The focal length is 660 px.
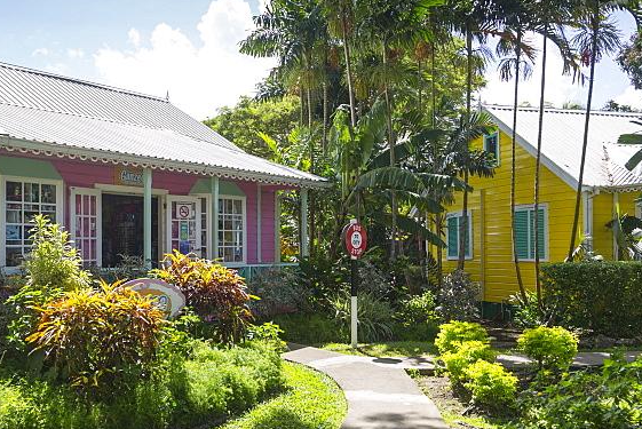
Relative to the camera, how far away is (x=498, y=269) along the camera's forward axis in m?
19.3

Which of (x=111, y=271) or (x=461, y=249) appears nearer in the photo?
(x=111, y=271)

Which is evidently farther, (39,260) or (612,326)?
(612,326)

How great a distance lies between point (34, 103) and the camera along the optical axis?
47.9ft

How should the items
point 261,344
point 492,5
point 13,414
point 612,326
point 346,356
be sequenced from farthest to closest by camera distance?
point 492,5 → point 612,326 → point 346,356 → point 261,344 → point 13,414

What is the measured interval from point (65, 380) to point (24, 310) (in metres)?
1.72

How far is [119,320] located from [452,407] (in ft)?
13.7

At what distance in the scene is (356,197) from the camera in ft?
55.0

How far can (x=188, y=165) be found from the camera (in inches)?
491

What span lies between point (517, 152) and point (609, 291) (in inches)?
243

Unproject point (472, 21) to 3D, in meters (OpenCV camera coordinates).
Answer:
(3.64, -4.69, 16.81)

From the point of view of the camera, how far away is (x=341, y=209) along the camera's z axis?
57.0 ft

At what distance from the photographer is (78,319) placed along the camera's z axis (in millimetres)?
6760

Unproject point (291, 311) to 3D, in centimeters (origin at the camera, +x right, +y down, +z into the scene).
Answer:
(-71, 228, 1538)

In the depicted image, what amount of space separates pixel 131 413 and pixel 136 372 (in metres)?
0.43

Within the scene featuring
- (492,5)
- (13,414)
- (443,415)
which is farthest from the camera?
(492,5)

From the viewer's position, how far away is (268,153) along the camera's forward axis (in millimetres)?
31924

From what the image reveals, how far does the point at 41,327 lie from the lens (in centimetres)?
700

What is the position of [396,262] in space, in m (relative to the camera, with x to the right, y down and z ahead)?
(1.94, 1.27, 17.52)

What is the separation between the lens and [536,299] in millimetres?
15942

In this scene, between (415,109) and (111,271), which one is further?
(415,109)

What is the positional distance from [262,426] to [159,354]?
1.46m

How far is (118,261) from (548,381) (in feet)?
33.2
